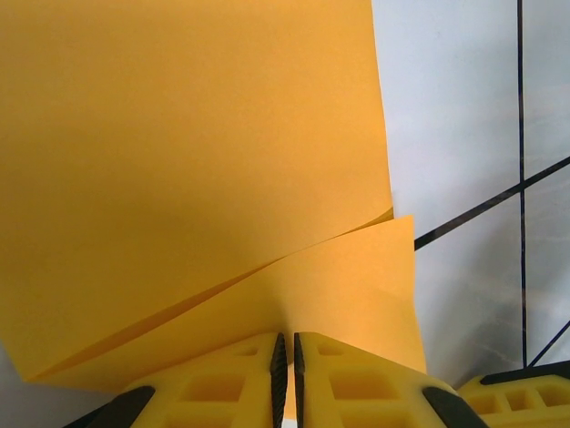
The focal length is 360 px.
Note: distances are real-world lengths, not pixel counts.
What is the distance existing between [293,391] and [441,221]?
77mm

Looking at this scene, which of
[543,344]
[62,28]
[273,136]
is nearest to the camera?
[62,28]

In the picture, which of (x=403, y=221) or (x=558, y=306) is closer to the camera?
(x=403, y=221)

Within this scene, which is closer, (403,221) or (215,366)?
(215,366)

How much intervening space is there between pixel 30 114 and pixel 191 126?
27 mm

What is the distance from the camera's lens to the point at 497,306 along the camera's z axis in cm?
16.1

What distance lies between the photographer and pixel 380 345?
0.377ft

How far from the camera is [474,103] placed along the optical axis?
0.132m

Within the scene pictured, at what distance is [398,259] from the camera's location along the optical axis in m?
0.116

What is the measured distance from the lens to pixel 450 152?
12.7 cm

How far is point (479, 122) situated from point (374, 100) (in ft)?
0.187

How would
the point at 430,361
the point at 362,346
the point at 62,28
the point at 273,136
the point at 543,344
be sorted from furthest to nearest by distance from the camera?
1. the point at 543,344
2. the point at 430,361
3. the point at 362,346
4. the point at 273,136
5. the point at 62,28

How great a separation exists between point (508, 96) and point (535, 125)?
0.093ft

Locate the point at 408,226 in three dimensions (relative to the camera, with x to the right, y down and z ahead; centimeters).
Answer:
(4.0, 0.4, 11.8)

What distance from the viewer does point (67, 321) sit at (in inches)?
2.56

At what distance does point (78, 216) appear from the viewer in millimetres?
64

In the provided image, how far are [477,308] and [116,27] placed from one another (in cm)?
15.9

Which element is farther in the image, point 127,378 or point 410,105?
point 410,105

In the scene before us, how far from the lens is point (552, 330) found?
0.660 ft

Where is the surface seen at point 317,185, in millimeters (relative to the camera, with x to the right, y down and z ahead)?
(8, -7, 94)

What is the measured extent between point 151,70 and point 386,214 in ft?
0.250

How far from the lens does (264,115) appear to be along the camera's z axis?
0.083 meters

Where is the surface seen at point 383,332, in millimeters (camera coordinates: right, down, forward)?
(32, 38, 115)
